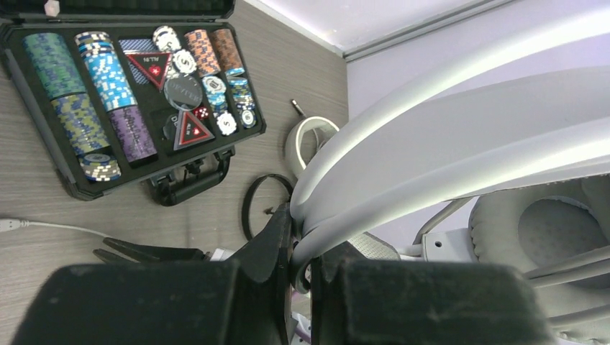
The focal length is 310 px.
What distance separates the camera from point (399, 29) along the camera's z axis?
2.755ft

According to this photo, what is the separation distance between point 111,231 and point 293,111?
461mm

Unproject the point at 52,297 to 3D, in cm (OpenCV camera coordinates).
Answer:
(-2.6, 1.3, 3.2)

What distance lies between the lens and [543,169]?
0.224 ft

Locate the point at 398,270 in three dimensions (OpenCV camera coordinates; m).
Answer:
(0.010, 0.010, 0.034)

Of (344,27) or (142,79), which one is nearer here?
(142,79)

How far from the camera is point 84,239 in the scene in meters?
0.41

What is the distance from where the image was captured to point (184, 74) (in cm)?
47.8

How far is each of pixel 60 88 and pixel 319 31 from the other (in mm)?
652

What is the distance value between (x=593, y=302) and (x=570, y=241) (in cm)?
3.0

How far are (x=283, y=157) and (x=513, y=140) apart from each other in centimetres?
63.6

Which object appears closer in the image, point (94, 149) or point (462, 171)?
point (462, 171)

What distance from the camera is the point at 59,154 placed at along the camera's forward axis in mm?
358

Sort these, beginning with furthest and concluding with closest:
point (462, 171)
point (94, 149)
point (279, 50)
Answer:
point (279, 50)
point (94, 149)
point (462, 171)

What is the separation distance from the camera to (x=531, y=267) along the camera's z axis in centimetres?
16.8

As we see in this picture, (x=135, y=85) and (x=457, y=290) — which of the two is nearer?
(x=457, y=290)

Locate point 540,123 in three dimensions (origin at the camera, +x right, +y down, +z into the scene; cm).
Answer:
(6.0, -1.3, 7.9)

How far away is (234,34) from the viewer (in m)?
0.56

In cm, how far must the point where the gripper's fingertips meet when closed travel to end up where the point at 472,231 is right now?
11.5

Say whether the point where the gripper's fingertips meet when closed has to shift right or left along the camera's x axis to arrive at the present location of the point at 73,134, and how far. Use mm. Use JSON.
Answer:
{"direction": "left", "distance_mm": 267}

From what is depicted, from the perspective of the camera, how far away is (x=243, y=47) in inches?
25.41

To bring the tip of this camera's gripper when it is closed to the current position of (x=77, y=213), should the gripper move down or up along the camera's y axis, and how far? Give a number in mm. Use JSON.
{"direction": "down", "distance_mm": 34}

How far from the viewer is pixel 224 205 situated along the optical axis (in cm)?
57.6

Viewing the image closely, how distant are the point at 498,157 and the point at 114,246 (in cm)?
41.5

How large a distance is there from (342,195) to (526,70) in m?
0.82

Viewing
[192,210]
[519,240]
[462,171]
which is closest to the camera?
[462,171]

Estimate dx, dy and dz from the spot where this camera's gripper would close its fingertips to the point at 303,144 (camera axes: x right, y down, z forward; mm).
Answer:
(0, -92, 607)
